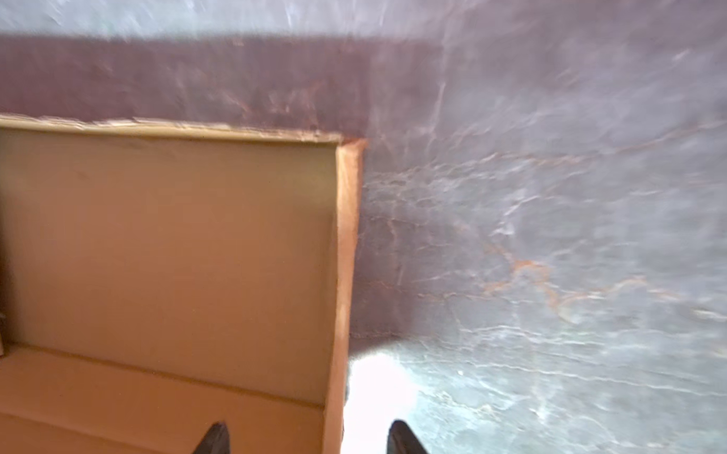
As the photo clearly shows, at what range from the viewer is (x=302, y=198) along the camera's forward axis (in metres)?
0.196

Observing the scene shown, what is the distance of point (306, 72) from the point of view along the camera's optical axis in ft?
0.603

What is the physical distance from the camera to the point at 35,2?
0.595 ft

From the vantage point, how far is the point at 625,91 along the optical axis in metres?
0.180

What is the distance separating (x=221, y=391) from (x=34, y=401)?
11.9cm

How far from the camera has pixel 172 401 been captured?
208 millimetres

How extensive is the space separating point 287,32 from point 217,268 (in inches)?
5.11

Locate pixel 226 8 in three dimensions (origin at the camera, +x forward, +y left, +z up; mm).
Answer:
(179, 72, 105)

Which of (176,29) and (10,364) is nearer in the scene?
(176,29)

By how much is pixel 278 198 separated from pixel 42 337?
21.6cm

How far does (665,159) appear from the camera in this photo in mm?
185

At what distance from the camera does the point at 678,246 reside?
0.193 metres

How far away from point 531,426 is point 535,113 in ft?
0.526

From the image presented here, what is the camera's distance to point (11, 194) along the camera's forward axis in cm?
20.7

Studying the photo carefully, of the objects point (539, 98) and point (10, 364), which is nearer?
point (539, 98)

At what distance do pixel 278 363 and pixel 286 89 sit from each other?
0.154m

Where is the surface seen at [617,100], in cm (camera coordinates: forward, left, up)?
(18.1, -10.9, 5.2)

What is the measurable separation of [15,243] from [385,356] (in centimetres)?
26.7

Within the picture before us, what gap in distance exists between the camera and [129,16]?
181mm

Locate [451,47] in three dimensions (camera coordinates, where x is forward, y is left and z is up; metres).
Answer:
(0.179, -0.039, 0.078)
